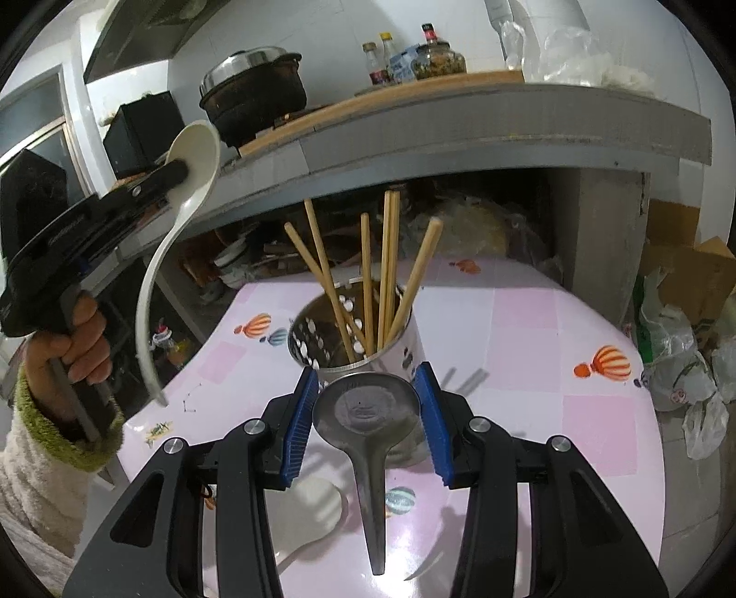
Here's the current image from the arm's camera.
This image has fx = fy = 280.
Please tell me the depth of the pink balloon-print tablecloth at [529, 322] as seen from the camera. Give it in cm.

34 cm.

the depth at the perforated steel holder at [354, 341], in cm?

25 cm.

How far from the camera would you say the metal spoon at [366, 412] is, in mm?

101 mm.

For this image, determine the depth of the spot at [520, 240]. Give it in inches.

20 in.

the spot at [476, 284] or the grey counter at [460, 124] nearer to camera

The grey counter at [460, 124].

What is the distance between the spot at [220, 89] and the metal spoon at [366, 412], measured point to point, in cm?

74 cm.

